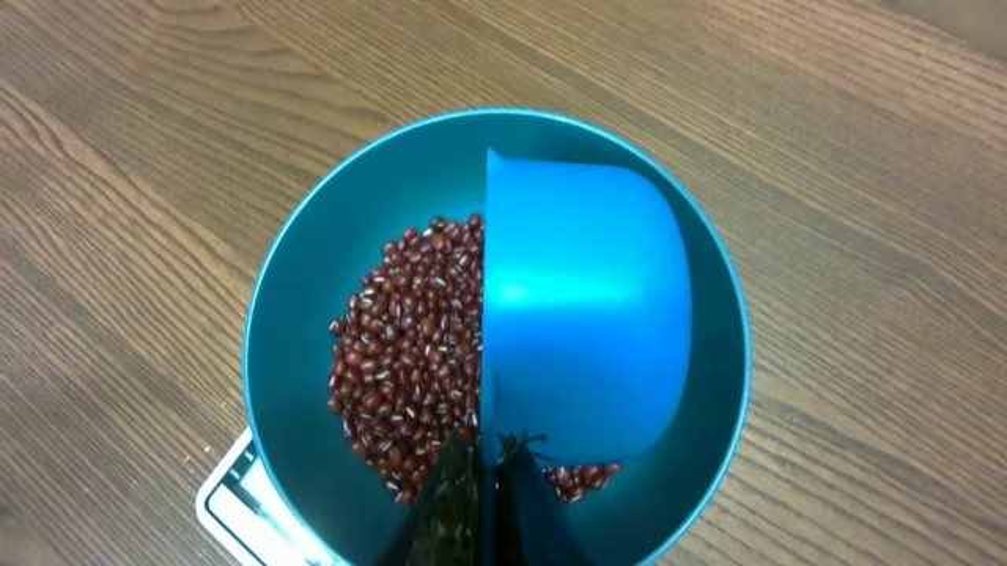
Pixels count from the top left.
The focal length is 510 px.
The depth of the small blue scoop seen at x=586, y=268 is 0.11 meters.
